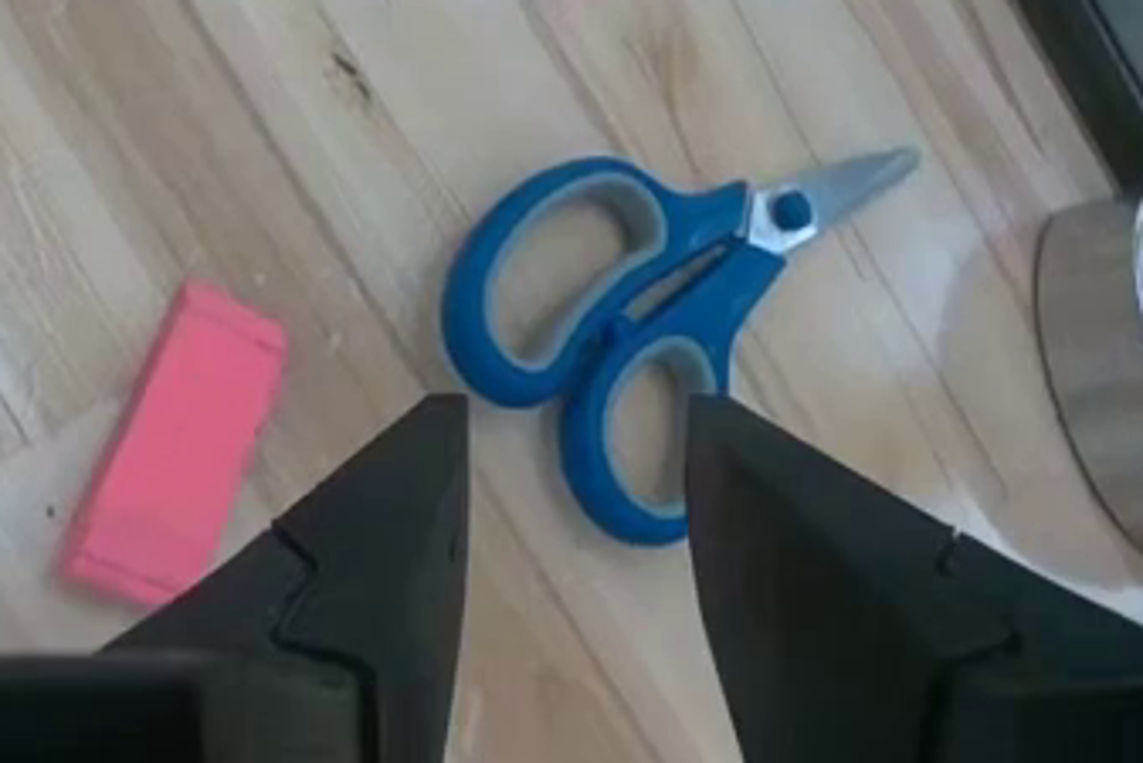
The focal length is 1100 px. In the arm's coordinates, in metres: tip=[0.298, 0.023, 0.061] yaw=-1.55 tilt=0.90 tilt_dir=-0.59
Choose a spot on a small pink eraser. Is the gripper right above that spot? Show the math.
Small pink eraser: pixel (150, 520)
Going straight down, the gripper lands at: (248, 500)
Offset right in the picture ≈ -0.015 m
Offset up in the picture ≈ -0.004 m
Picture right, in the arm's axes = (cos(yaw), sin(yaw)) = (cos(-1.55), sin(-1.55)) = (0.021, -1.000)
Picture up, in the arm's axes = (-sin(yaw), cos(yaw)) = (1.000, 0.021)
Move = offset right × picture right + offset up × picture up = -0.015 × (0.021, -1.000) + (-0.004) × (1.000, 0.021) = (-0.004, 0.015) m
Goal = tip + move = (0.298, 0.023) + (-0.004, 0.015) = (0.294, 0.038) m
Distance to move = √((-0.004)² + 0.015²) = 0.016 m
Lined up (within 0.02 m)? 0.016 < 0.02, so yes
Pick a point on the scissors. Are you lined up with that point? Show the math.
Scissors: pixel (730, 225)
Going straight down, the gripper lands at: (248, 500)
Offset right in the picture ≈ 0.114 m
Offset up in the picture ≈ 0.071 m
Picture right, in the arm's axes = (cos(yaw), sin(yaw)) = (cos(-1.55), sin(-1.55)) = (0.021, -1.000)
Picture up, in the arm's axes = (-sin(yaw), cos(yaw)) = (1.000, 0.021)
Move = offset right × picture right + offset up × picture up = 0.114 × (0.021, -1.000) + 0.071 × (1.000, 0.021) = (0.073, -0.113) m
Goal = tip + move = (0.298, 0.023) + (0.073, -0.113) = (0.371, -0.090) m
Distance to move = √(0.073² + (-0.113)²) = 0.135 m
Lined up (within 0.02 m)? 0.135 ≥ 0.02, so no
